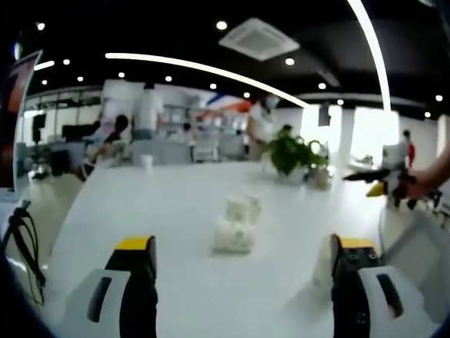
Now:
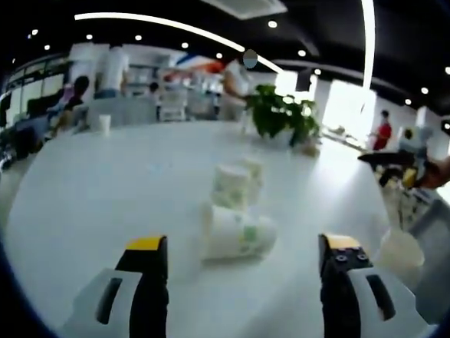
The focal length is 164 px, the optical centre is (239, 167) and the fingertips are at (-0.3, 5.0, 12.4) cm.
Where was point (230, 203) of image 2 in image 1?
[235, 225]
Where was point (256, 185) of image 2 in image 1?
[256, 211]
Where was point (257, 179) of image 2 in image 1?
[257, 206]
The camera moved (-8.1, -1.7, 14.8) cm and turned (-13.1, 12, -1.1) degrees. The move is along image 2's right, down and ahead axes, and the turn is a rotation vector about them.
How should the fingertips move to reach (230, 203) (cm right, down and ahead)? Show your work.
In image 1: (235, 225)
Lens distortion: small
With the camera's turn undone = (235, 225) rotated by (13.1, -12, 1.1) degrees = (200, 186)
Shift in x = 200 − 230 = -30 px
Pixels from centre = 200 − 239 = -39 px
Depth = (focal length × move right − pixels from centre × move ahead) ÷ shift = (164 × (-8.1) − (-39) × 14.8) ÷ (-30) = (-1328.4 − (-577.2)) ÷ (-30) = -751.2 ÷ (-30) = 25.0 cm
Right of the camera ≈ -1.5 cm
Down from the camera ≈ 5.7 cm
From the fingertips = (right, down, depth) − fingertips = (-1.5, 5.7, 25.0) − (-0.3, 5.0, 12.4) = (-1.2, 0.7, 12.6) cm
Between the fingers? no
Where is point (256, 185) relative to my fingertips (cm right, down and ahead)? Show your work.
In image 1: (256, 211)
Lens distortion: small
With the camera's turn undone = (256, 211) rotated by (13.1, -12, 1.1) degrees = (221, 172)
Shift in x = 221 − 256 = -35 px
Pixels from centre = 221 − 239 = -18 px
Depth = (focal length × move right − pixels from centre × move ahead) ÷ shift = (164 × (-8.1) − (-18) × 14.8) ÷ (-35) = (-1328.4 − (-266.4)) ÷ (-35) = -1062 ÷ (-35) = 30.3 cm
Right of the camera = (x − centre x) × depth ÷ focal length = (256 − 239) × 30.3 ÷ 164 = 3.1 cm
Down from the camera = (y − centre y) × depth ÷ focal length = (185 − 167) × 30.3 ÷ 164 = 3.3 cm
From the fingertips = (right, down, depth) − fingertips = (3.1, 3.3, 30.3) − (-0.3, 5.0, 12.4) = (3.4, -1.7, 17.9) cm
Between the fingers? no
